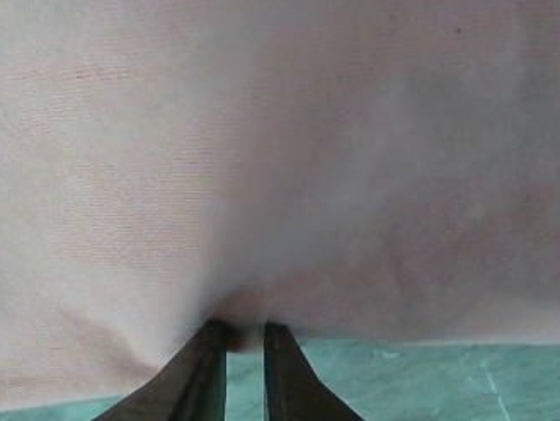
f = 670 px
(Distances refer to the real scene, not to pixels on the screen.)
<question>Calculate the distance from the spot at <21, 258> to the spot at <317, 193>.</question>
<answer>Approximately 61 millimetres</answer>
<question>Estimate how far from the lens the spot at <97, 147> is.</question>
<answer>Approximately 112 millimetres</answer>
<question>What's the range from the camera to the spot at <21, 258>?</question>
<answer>Approximately 131 millimetres</answer>
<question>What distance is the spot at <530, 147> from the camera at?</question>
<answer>Approximately 109 millimetres</answer>
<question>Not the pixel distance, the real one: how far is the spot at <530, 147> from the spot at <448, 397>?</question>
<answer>Approximately 84 millimetres</answer>
